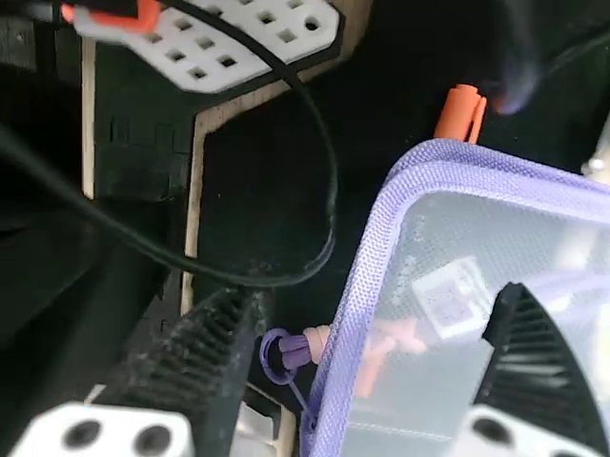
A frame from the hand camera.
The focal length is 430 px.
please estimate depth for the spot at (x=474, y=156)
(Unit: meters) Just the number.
0.149
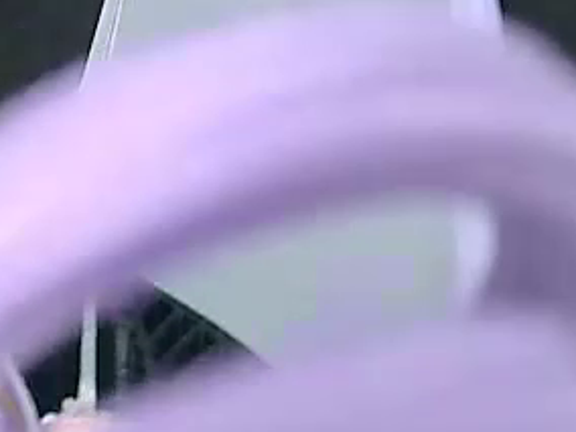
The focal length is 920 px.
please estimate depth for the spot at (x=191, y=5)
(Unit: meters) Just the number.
0.297
